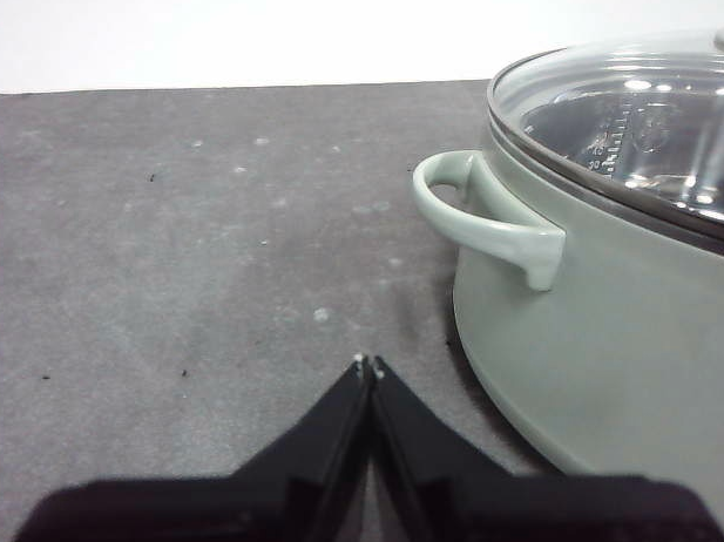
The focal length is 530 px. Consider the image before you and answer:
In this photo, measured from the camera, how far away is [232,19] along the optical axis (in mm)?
675

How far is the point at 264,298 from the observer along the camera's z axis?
0.340 metres

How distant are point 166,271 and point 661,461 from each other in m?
0.306

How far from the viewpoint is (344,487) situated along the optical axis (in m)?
0.094

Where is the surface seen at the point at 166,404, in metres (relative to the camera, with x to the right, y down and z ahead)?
(-0.098, 0.067, 0.271)

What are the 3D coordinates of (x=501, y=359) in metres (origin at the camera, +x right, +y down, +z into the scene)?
(0.058, 0.037, 0.222)

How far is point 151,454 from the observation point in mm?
248

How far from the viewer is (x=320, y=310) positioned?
0.331 m

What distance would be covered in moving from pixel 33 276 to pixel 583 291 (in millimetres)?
348

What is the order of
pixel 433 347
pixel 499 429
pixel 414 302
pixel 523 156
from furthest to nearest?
pixel 414 302
pixel 433 347
pixel 499 429
pixel 523 156

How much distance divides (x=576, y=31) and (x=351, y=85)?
12.65 inches

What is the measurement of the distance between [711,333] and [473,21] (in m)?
0.670

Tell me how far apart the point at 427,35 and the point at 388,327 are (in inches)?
21.18

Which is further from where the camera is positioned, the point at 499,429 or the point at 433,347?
the point at 433,347

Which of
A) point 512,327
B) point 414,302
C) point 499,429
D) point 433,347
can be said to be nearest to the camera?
point 512,327

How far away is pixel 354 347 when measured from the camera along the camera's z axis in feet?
0.994

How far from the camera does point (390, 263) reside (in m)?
0.371

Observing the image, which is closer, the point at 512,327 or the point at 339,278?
the point at 512,327

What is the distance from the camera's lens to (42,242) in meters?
0.398

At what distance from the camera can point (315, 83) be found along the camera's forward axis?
0.733 meters

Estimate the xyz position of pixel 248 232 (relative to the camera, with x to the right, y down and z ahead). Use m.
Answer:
(-0.087, -0.029, 0.407)

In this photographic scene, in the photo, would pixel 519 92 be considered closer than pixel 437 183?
No

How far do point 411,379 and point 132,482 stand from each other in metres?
0.233
